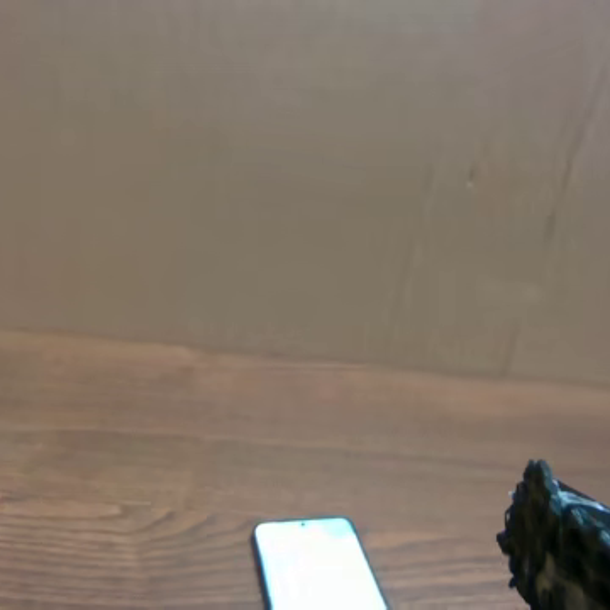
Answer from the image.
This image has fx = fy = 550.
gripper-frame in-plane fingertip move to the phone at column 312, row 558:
0.037 meters right, 0.249 meters down
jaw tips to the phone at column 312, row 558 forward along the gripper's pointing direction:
0.191 meters
